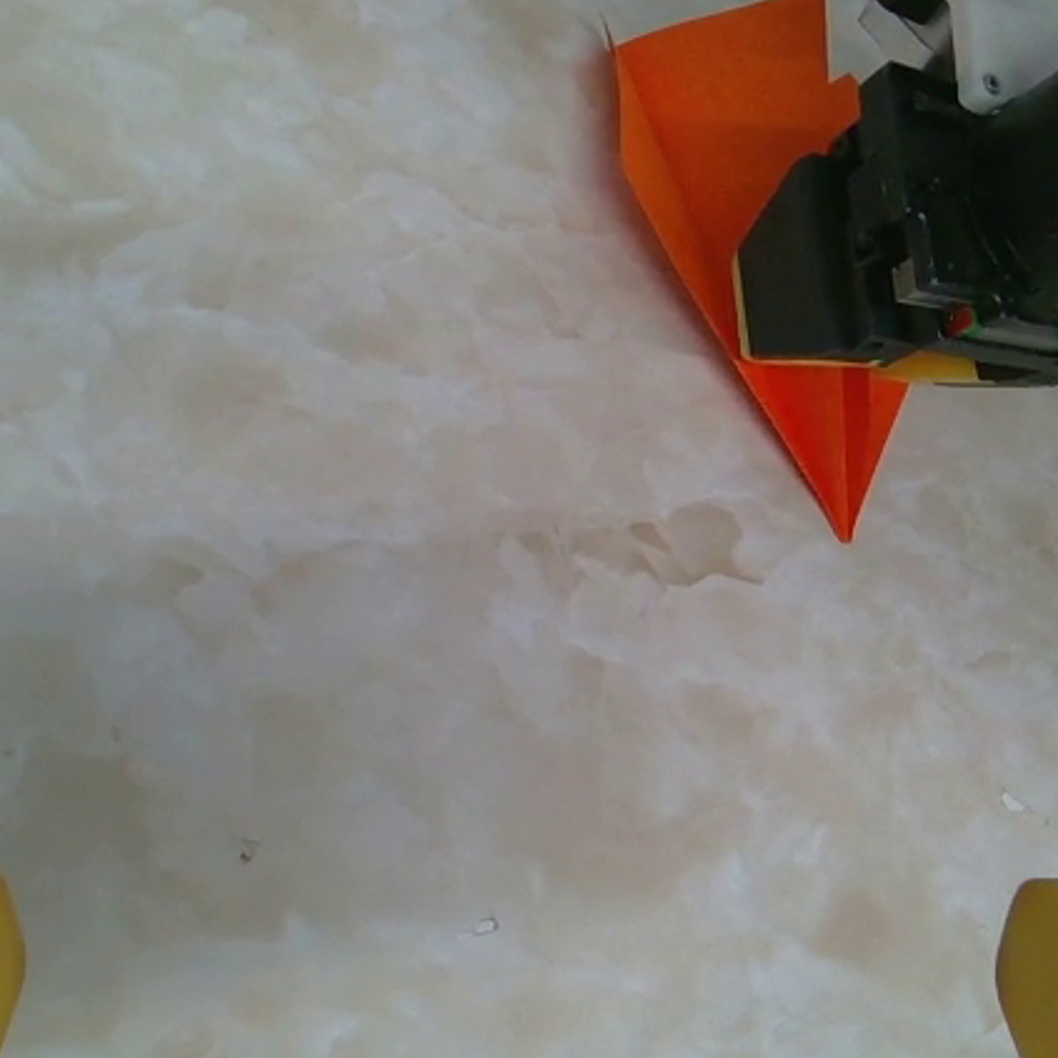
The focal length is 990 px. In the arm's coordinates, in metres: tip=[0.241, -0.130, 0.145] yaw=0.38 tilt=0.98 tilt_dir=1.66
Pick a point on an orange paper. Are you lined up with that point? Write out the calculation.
Orange paper: pixel (726, 96)
Spot straight below the gripper: (250, 994)
Gap right in the picture ≈ 0.120 m
Gap up in the picture ≈ 0.288 m
Picture right, in the arm's axes = (cos(yaw), sin(yaw)) = (cos(0.38), sin(0.38)) = (0.929, 0.371)
Picture up, in the arm's axes = (-sin(yaw), cos(yaw)) = (-0.371, 0.929)
Move = gap right × picture right + gap up × picture up = 0.120 × (0.929, 0.371) + 0.288 × (-0.371, 0.929) = (0.005, 0.312) m
Goal = tip + move = (0.241, -0.130) + (0.005, 0.312) = (0.246, 0.182) m
Length of the move = √(0.005² + 0.312²) = 0.312 m
Lined up (within 0.02 m)? 0.312 ≥ 0.02, so no
